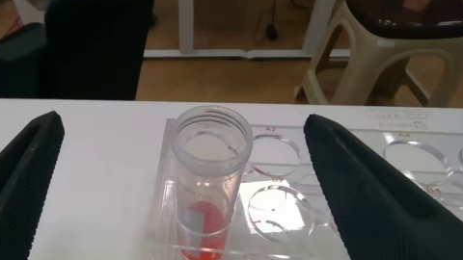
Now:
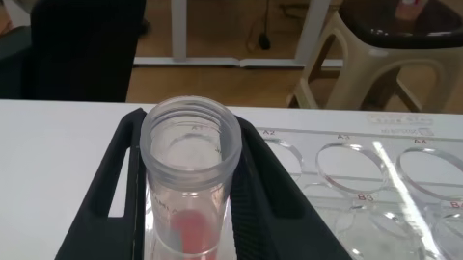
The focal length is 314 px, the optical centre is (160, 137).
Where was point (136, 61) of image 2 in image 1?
[145, 55]
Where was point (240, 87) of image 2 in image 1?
[248, 78]
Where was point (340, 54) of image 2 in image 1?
[347, 44]
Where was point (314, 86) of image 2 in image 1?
[322, 76]
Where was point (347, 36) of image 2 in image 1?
[355, 26]
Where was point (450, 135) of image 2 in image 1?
[443, 128]
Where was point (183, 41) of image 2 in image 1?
[190, 34]
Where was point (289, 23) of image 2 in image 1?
[297, 13]
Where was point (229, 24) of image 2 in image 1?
[236, 15]
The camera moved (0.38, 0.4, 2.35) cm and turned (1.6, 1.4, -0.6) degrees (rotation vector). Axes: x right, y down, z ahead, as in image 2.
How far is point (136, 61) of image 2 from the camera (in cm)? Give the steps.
In image 1: (145, 55)
Lens distortion: small
With the camera's turn undone = (145, 55) rotated by (-1.6, -1.4, 0.6) degrees = (138, 64)
Disparity in y = 64 - 61 = 3 px, too small to triangulate
Depth ≈ 160.9 cm
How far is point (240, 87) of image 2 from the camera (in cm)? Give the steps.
In image 1: (248, 78)
Lens distortion: small
With the camera's turn undone = (248, 78) rotated by (-1.6, -1.4, 0.6) degrees = (240, 88)
Disparity in y = 88 - 87 = 1 px, too small to triangulate
Depth ≈ 145.1 cm
